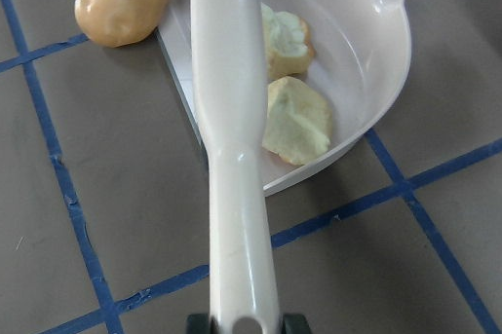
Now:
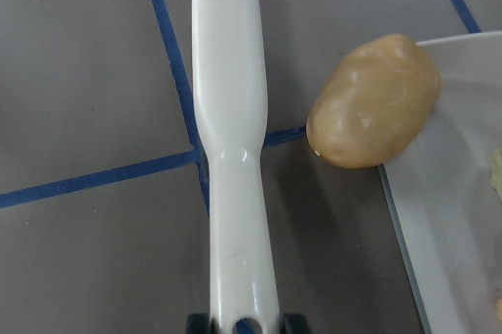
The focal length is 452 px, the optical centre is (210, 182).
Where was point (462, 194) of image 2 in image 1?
hidden
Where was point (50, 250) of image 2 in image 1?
out of view
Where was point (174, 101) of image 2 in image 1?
[6, 22]
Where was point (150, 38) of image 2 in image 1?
out of view
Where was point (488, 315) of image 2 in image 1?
hidden
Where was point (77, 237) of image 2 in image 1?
out of view
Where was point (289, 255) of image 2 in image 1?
[95, 114]
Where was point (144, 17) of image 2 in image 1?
out of view
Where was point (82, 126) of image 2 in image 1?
out of view
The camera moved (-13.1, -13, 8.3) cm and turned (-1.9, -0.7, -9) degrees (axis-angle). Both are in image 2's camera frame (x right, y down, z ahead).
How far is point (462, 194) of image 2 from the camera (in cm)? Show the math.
In image 1: hidden, so can't triangulate
Estimated depth ≈ 30.7 cm
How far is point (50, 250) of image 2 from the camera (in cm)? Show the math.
In image 1: out of view, so can't triangulate
Estimated depth ≈ 29.3 cm
